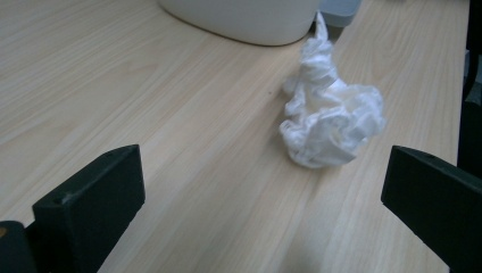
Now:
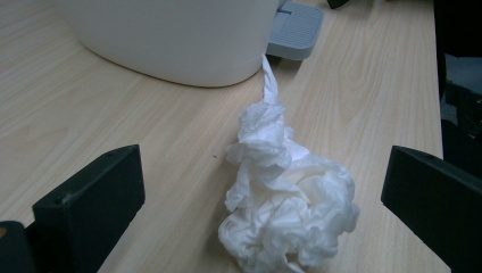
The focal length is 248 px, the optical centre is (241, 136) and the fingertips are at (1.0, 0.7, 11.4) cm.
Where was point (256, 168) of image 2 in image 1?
[310, 84]
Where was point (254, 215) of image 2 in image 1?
[305, 119]
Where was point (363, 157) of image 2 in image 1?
[389, 105]
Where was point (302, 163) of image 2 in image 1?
[343, 88]
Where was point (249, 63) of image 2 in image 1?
[300, 25]
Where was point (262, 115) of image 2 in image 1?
[318, 45]
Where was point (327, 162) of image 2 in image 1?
[363, 86]
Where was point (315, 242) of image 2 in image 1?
[353, 126]
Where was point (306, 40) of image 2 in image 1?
[348, 9]
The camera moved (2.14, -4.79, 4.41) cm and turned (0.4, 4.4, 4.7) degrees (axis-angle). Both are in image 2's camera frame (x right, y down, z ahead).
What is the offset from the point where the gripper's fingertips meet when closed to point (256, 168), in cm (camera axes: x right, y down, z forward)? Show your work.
Same point in image 1: (310, 84)
Lens distortion: small
Without the rotation = (310, 84) rotated by (-0.4, -4.4, -4.7) degrees = (286, 82)
Disparity in y = 82 - 168 = -86 px
Pixels from centre = 82 - 136 = -54 px
Depth = (focal length * move down - pixels from centre * move ahead) / disparity = (248 * (-4.79) - (-54) * 4.41) / (-86) = (-1187.92 - (-238.14)) / (-86) = -949.78 / (-86) = 11.0 cm
Right of the camera = (x - centre x) * depth / focal length = (256 - 241) * 11.0 / 248 = 0.7 cm
Down from the camera = (y - centre y) * depth / focal length = (168 - 136) * 11.0 / 248 = 1.4 cm
Offset = (right, down, depth) - fingertips = (0.7, 1.4, 11.0) - (1.0, 0.7, 11.4) = (-0.3, 0.7, -0.4) cm
Would the fingertips close on that exact spot? yes
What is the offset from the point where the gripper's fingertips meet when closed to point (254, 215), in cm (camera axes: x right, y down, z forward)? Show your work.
Same point in image 1: (305, 119)
Lens distortion: small
Without the rotation = (305, 119) rotated by (-0.4, -4.4, -4.7) degrees = (284, 117)
Disparity in y = 117 - 215 = -98 px
Pixels from centre = 117 - 136 = -19 px
Depth = (focal length * move down - pixels from centre * move ahead) / disparity = (248 * (-4.79) - (-19) * 4.41) / (-98) = (-1187.92 - (-83.79)) / (-98) = -1104.13 / (-98) = 11.3 cm
Right of the camera = (x - centre x) * depth / focal length = (254 - 241) * 11.3 / 248 = 0.6 cm
Down from the camera = (y - centre y) * depth / focal length = (215 - 136) * 11.3 / 248 = 3.6 cm
Offset = (right, down, depth) - fingertips = (0.6, 3.6, 11.3) - (1.0, 0.7, 11.4) = (-0.4, 2.9, -0.1) cm
Would the fingertips close on that exact spot? no
